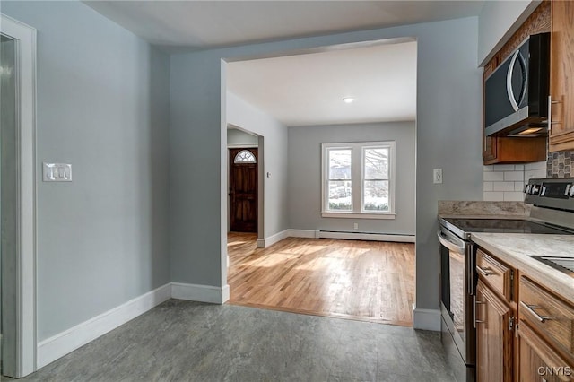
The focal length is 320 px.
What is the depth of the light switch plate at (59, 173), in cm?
211.7
